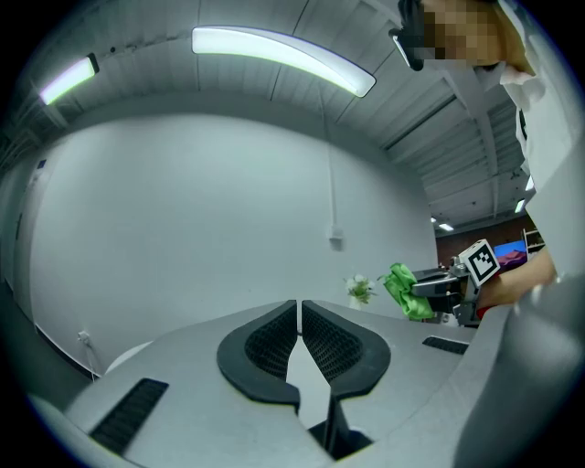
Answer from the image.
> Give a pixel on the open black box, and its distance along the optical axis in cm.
Not in this picture
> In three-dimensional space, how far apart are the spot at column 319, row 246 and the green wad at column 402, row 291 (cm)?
62.2 cm
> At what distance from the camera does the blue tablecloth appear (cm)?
Not in this picture
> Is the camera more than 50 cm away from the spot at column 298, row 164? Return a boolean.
True
